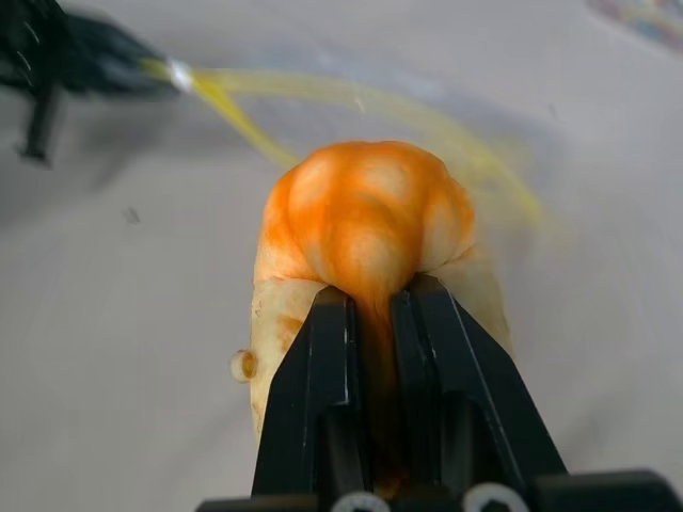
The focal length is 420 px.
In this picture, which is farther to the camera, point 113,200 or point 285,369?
point 113,200

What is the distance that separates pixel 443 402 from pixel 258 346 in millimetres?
48

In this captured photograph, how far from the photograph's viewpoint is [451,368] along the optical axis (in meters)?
0.06

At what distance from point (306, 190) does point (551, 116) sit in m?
0.24

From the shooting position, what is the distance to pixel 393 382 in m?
0.07

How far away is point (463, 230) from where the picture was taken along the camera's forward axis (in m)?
0.10

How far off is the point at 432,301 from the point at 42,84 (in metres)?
0.23

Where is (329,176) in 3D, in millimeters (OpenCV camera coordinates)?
(-2, -18, 95)

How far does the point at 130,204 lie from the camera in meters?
0.25

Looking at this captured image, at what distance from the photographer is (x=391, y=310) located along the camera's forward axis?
77 mm

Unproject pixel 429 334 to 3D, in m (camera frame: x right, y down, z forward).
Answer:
(0.015, 0.013, 0.068)

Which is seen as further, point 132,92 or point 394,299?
point 132,92

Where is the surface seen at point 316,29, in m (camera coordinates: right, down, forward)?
(-0.017, -0.182, 0.340)

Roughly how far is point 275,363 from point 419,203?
4.6 cm

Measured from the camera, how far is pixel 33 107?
218mm

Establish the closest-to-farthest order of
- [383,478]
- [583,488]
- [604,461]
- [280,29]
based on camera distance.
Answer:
[583,488]
[383,478]
[604,461]
[280,29]

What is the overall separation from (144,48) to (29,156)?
0.09 metres

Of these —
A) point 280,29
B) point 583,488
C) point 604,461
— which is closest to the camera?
point 583,488

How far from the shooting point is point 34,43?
0.20 meters

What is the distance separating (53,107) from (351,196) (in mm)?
214

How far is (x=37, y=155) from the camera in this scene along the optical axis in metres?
0.22

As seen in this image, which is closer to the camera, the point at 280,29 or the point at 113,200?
the point at 113,200

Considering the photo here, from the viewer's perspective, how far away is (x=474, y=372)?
0.06 meters
